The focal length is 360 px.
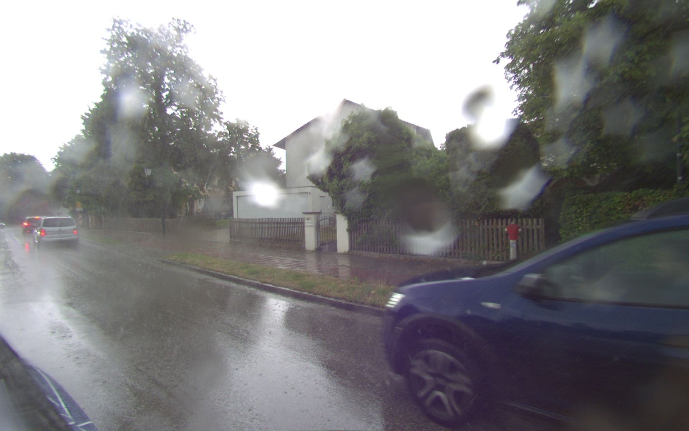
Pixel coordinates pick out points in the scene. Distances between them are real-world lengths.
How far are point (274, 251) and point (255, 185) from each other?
15.3 meters

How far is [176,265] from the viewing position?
11175 mm

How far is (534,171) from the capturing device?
788 cm

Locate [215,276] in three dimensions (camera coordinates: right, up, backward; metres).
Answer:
(-3.24, -1.57, -9.37)

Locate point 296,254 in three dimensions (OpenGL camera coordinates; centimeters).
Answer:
(-155, -141, -1303)

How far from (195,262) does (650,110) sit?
12.7 metres

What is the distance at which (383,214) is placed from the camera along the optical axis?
1045cm

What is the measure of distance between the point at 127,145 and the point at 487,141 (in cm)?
2448

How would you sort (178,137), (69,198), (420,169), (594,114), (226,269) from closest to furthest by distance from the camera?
(594,114), (226,269), (420,169), (178,137), (69,198)

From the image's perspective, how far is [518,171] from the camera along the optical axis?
806 cm

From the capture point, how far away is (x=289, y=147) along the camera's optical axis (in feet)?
100

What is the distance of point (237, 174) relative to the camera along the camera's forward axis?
27.6 metres

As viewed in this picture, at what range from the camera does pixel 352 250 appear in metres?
11.3

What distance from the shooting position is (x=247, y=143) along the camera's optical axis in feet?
97.0

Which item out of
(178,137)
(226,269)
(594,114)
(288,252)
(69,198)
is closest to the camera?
(594,114)

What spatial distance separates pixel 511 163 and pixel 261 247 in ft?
32.5

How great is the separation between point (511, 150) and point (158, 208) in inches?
1038

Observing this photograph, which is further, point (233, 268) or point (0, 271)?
point (0, 271)

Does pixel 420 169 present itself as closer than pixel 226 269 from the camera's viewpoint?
No

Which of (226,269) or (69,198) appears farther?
(69,198)

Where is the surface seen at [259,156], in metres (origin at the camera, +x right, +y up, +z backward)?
(-7.05, 4.91, -31.51)

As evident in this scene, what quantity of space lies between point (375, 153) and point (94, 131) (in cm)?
2678

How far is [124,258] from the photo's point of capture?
13.9 m
